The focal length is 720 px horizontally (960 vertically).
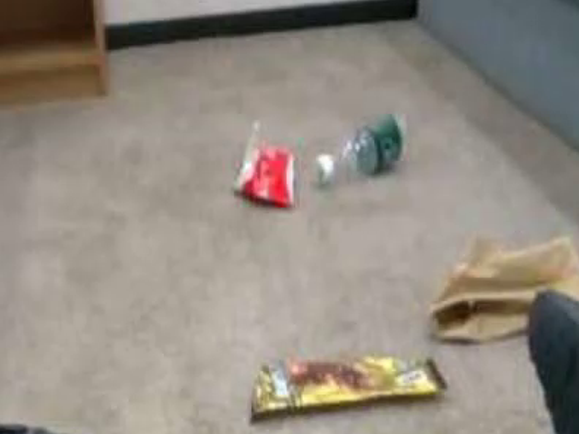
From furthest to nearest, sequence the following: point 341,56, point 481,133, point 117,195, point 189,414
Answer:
point 341,56, point 481,133, point 117,195, point 189,414

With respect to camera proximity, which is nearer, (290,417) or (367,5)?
(290,417)

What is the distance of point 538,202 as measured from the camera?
1149 mm

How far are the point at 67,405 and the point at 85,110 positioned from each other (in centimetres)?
84.6

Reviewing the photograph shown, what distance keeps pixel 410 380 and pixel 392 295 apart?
0.162 metres

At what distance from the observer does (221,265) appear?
99.0 centimetres

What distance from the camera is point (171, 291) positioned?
3.061 ft

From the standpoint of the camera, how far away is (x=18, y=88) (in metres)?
1.527

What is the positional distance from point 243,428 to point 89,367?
200mm

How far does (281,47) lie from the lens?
183.0 cm

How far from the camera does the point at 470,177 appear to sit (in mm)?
1219

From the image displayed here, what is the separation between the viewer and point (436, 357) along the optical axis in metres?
0.832

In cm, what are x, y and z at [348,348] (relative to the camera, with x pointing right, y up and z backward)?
(6.7, -11.5, -83.9)

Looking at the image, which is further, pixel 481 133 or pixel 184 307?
pixel 481 133

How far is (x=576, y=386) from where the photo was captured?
125mm

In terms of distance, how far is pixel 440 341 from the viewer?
853 millimetres

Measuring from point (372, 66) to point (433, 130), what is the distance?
0.356 metres

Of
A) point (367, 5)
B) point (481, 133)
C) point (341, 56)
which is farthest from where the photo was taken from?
point (367, 5)

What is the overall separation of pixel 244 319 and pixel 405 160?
0.493 metres

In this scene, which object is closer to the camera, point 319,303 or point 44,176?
point 319,303

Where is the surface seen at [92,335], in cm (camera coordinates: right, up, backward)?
(-24.0, -10.8, -85.1)

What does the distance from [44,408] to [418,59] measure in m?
1.217

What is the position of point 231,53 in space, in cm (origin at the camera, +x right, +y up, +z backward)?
(-14.6, 29.8, -179.2)
